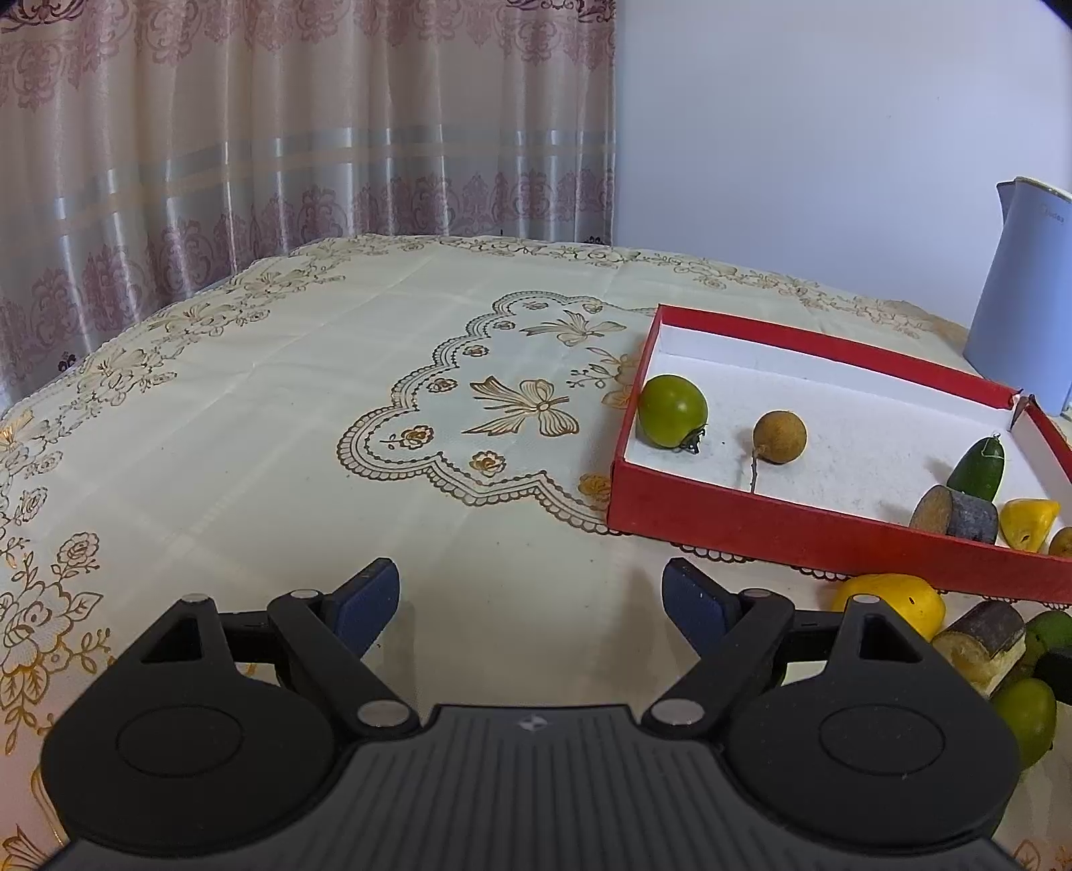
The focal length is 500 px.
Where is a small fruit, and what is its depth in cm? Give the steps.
Position in the image: (671, 409)
Edges: (666, 447), (679, 375)
Span in pixels = sqrt((679 - 666)^2 + (447 - 375)^2) = 73 px
Real span: about 3.5 cm
Depth = focal length * real span / span in pixels = 500 * 3.5 / 73 = 24.0 cm
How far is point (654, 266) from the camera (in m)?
0.52
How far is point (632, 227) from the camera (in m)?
1.27
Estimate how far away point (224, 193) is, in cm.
60.8
